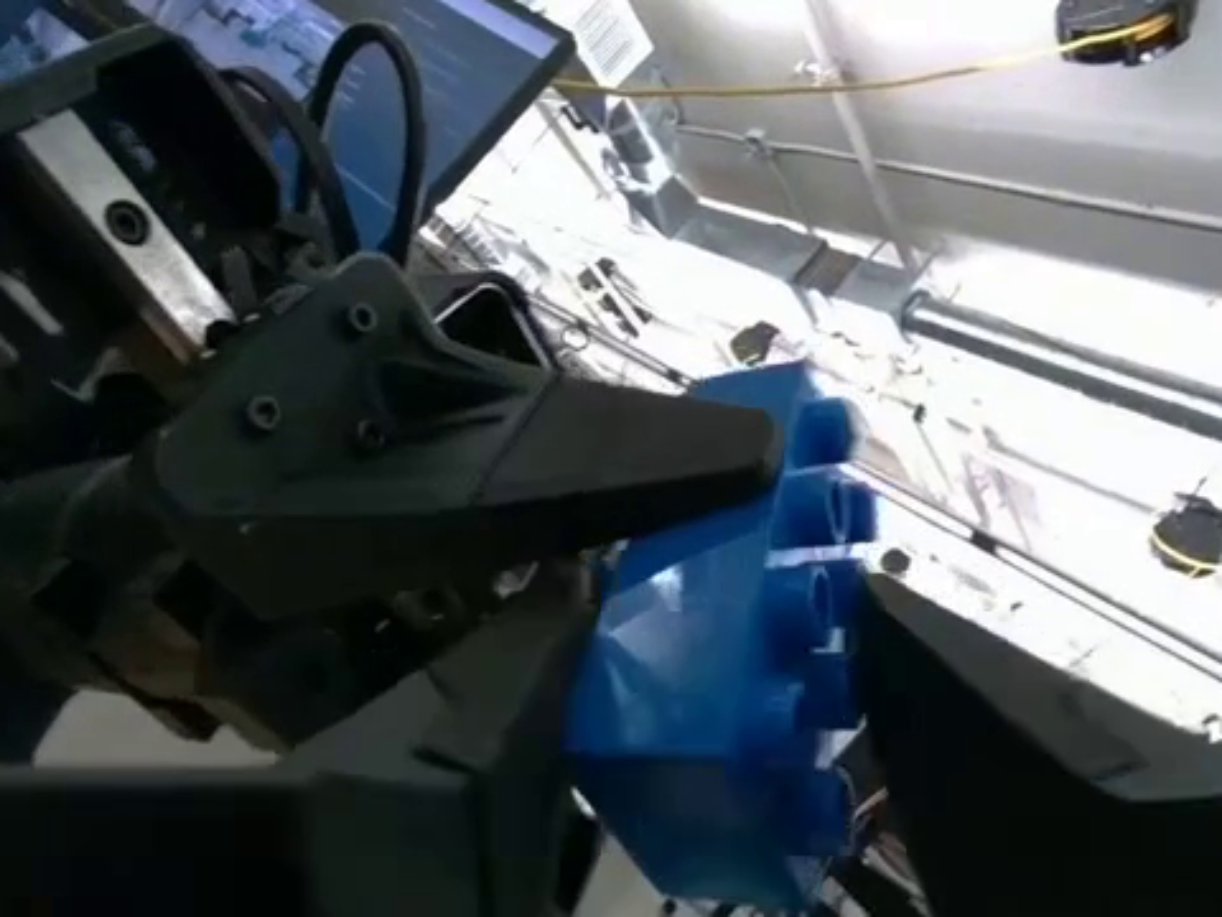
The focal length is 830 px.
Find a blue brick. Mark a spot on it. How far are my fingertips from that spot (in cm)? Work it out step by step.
Where the fingertips would meet: pixel (721, 605), depth ≈ 10.9 cm
Blue brick: pixel (711, 696), depth ≈ 8.6 cm
Forward = object depth - fingertip depth = 8.6 - 10.9 = -2.3 cm
Right of the fingertips ≈ -0.3 cm
Down from the fingertips ≈ 0.6 cm
Distance = sqrt(forward^2 + right^2 + down^2) = sqrt((-2.3)^2 + (-0.3)^2 + 0.6^2) = 2.4 cm
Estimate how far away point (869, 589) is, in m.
0.101
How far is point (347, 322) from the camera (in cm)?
12.9
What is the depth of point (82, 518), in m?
0.161
